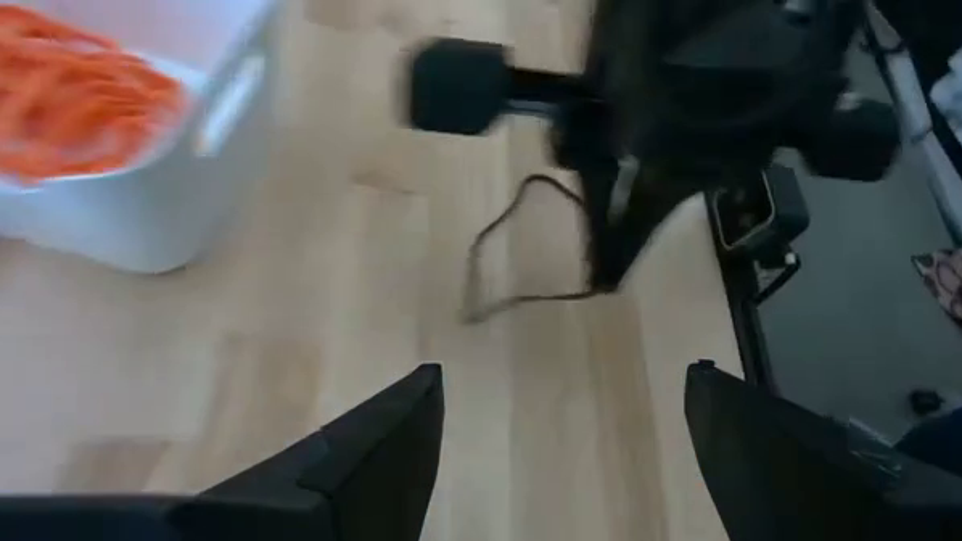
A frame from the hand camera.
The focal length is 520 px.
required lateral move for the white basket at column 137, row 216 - left
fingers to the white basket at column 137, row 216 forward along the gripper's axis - 10cm
